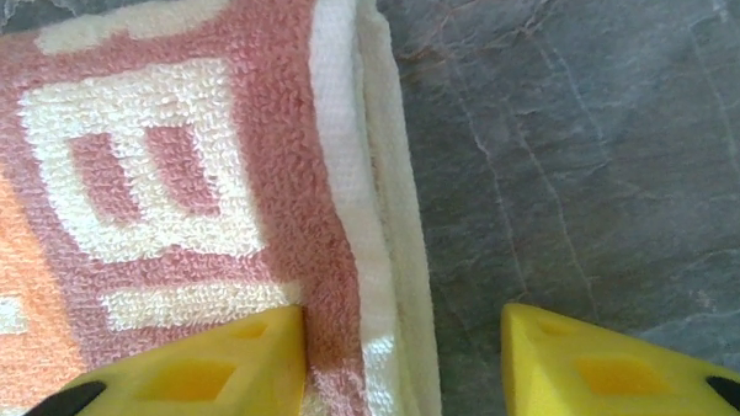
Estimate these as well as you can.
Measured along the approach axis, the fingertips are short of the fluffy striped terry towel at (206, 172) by 8mm.
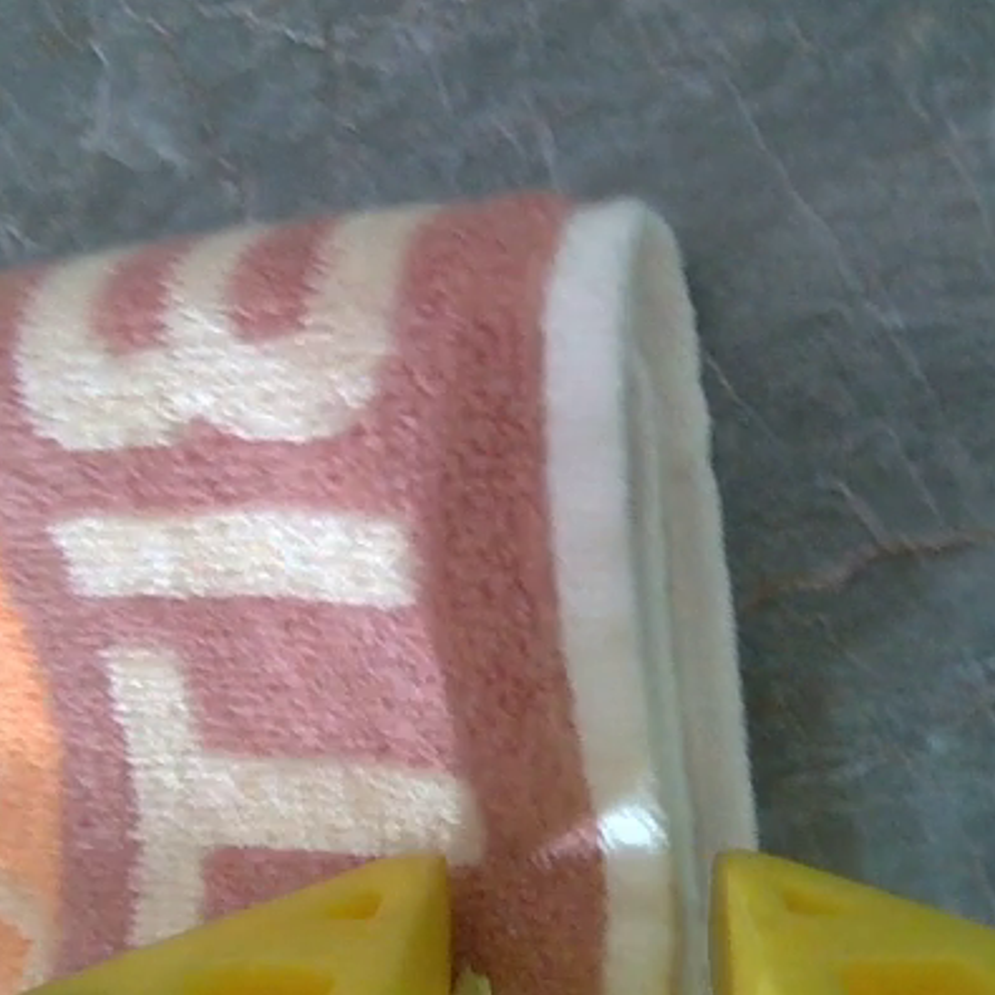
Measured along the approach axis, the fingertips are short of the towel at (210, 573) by 16mm.
